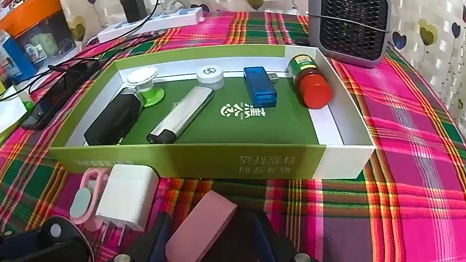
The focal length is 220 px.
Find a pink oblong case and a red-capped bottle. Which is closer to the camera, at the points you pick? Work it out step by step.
Pink oblong case: pixel (201, 236), depth ≈ 10.6 cm
Red-capped bottle: pixel (312, 85), depth ≈ 16.2 cm
Depths: 10.6 < 16.2
Closer: pink oblong case
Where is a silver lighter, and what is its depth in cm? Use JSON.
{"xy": [181, 115], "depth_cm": 17.8}
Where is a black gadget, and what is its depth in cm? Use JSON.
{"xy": [56, 236], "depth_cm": 11.0}
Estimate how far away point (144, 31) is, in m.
0.404
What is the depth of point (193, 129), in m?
0.181
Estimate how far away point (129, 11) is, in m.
0.384
